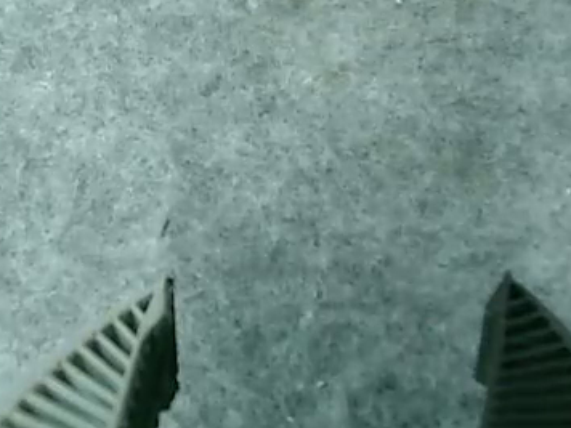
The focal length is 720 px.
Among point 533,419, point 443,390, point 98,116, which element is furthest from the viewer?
point 98,116

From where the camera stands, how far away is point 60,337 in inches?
6.24

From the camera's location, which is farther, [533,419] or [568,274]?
[568,274]

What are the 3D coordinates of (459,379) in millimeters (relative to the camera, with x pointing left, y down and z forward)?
(-35, 33, 151)

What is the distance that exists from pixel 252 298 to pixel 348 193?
0.03 meters

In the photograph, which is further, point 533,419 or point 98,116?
point 98,116

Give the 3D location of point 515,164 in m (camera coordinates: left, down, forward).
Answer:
(-0.051, -0.011, 0.162)

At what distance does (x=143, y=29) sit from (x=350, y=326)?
0.09 meters

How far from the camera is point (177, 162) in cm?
16.8

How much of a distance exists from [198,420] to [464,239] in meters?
0.07

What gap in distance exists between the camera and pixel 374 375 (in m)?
0.15

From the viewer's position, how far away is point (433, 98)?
0.17 meters

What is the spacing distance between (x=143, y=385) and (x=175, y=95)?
3.45 inches

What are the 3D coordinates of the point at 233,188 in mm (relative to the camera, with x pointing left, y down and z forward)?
(12, -6, 165)

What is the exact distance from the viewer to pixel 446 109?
16.7 cm

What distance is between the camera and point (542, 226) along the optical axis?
158mm

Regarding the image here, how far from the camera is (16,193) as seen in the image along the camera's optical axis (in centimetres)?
16.8

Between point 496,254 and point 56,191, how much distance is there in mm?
100

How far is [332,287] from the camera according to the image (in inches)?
6.21

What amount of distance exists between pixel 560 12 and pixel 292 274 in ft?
0.29

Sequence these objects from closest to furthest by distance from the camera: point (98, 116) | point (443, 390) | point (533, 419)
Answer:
point (533, 419) → point (443, 390) → point (98, 116)

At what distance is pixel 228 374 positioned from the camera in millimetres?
154
